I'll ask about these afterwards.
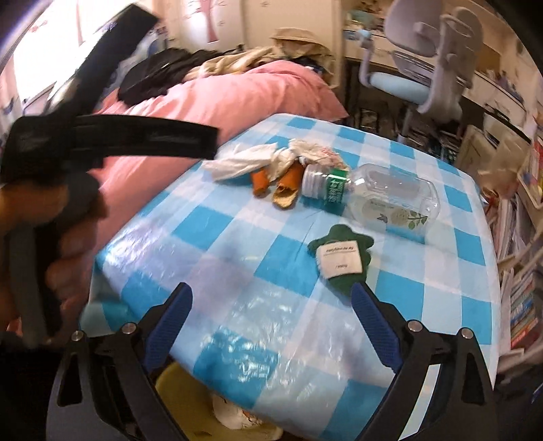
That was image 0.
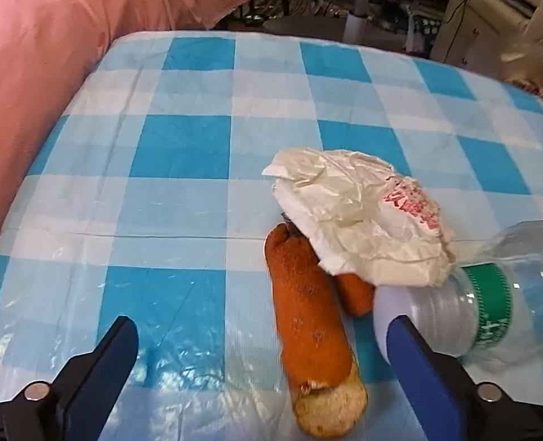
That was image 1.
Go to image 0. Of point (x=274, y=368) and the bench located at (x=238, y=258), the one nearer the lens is point (x=274, y=368).
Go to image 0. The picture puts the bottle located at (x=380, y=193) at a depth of 7.6 inches.
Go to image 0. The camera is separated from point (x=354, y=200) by 8.3 inches.
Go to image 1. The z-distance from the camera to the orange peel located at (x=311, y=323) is 5.1 inches.
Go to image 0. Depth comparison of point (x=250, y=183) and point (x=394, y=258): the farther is point (x=250, y=183).
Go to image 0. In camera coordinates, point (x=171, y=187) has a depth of 11.1 inches.
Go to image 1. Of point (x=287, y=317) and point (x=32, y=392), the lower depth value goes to point (x=32, y=392).
